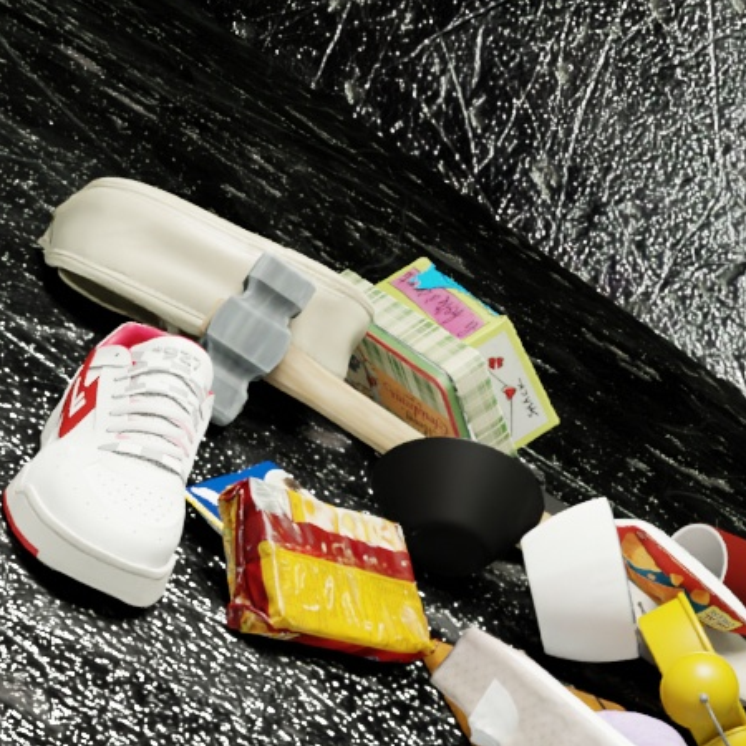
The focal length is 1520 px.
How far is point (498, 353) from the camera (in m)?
1.332
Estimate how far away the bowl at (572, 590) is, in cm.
105.9
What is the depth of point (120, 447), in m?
0.777
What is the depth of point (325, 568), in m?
0.846
